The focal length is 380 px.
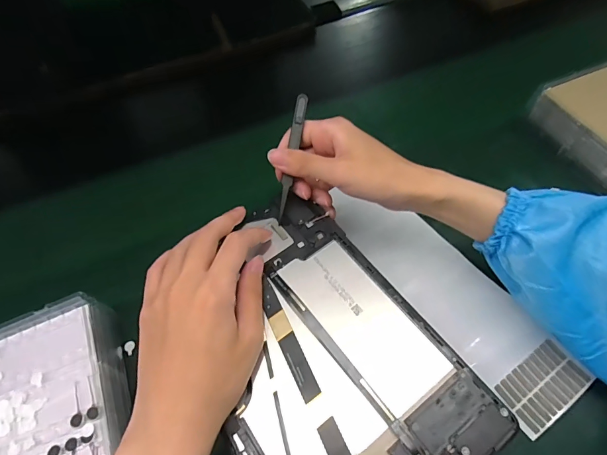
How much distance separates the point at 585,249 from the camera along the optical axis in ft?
0.920

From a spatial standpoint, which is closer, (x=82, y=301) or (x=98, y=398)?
(x=98, y=398)

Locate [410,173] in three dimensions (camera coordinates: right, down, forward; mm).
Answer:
(87, -44, 303)

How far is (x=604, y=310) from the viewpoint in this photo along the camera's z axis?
27.8 cm

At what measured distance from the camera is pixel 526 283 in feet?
0.948

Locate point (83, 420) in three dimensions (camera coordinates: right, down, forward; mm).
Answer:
(-166, 146, 283)

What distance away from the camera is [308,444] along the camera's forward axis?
238 mm

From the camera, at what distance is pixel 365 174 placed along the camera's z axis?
299mm

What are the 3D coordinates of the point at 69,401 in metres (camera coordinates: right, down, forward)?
(-0.182, 0.135, 0.292)

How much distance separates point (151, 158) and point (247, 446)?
21.00 inches

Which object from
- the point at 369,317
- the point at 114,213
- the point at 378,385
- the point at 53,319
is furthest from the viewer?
the point at 114,213

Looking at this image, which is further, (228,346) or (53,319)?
(53,319)

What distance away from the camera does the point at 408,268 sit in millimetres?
358

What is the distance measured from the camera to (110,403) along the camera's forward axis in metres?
0.295

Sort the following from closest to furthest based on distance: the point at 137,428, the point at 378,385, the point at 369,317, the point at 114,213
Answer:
the point at 137,428, the point at 378,385, the point at 369,317, the point at 114,213

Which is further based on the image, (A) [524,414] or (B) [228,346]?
(A) [524,414]

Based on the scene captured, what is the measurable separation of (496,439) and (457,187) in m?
0.176

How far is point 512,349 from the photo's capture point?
32.4cm

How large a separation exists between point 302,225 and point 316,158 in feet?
0.195

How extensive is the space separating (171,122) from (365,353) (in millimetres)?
556

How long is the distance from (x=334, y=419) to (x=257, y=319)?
0.271ft

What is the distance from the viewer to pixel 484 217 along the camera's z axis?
11.70 inches

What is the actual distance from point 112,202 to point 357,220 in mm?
393
